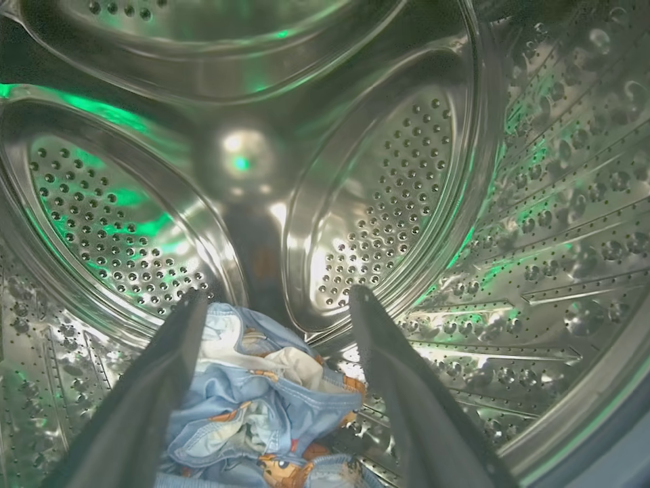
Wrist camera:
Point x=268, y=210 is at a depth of 13.5in.
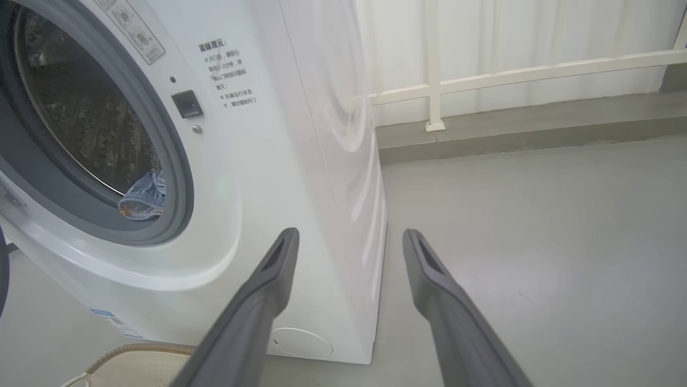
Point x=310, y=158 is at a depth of 9.6in.
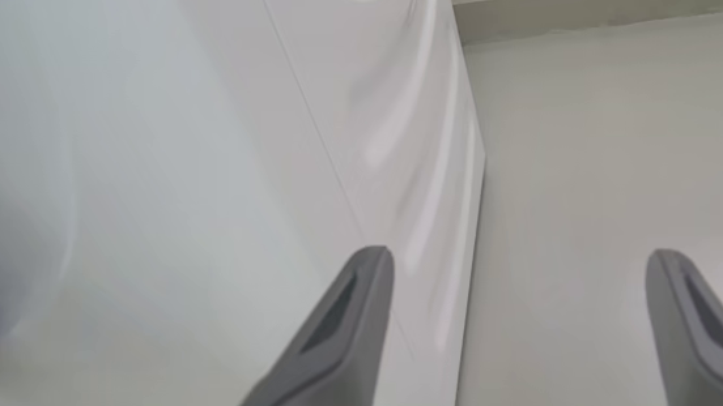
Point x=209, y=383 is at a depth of 15.8in.
